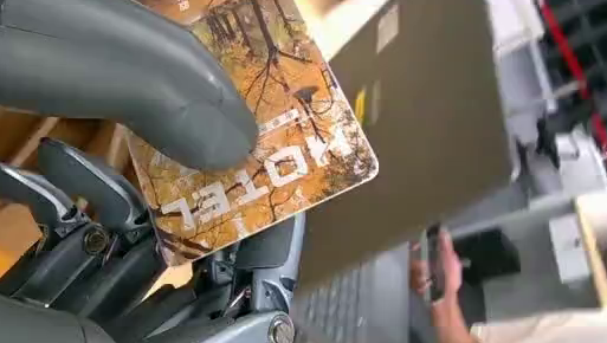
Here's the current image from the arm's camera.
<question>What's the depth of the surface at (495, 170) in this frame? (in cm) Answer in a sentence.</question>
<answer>The estimated depth of the surface at (495, 170) from the camera is 32.2 cm.</answer>
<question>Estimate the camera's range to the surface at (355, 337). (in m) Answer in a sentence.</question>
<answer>The surface at (355, 337) has a depth from the camera of 0.564 m.</answer>
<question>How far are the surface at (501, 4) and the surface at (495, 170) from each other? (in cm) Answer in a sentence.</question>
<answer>The segment joining the surface at (501, 4) and the surface at (495, 170) has a length of 49.2 cm.</answer>
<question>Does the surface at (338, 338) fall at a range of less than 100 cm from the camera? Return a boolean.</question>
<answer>True</answer>
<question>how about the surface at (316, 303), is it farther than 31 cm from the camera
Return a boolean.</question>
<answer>True</answer>
